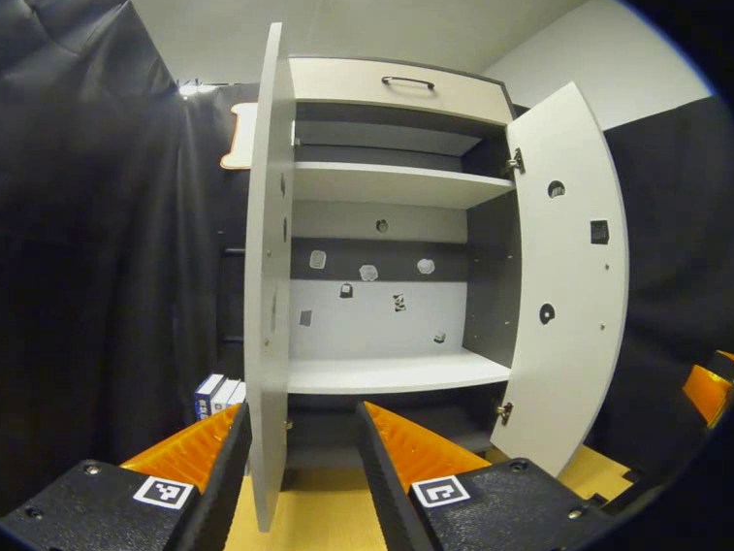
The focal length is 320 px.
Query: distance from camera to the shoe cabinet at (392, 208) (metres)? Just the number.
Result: 0.823
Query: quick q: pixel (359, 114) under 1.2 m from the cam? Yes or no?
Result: Yes
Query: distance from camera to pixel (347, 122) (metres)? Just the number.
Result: 0.614
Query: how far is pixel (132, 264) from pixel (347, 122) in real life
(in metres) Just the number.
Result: 0.676
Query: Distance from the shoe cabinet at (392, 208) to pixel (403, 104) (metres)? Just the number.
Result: 0.345
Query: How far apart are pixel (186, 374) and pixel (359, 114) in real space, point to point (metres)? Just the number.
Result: 0.983
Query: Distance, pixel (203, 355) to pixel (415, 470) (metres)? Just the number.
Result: 0.976
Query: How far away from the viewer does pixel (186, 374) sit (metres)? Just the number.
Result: 0.836
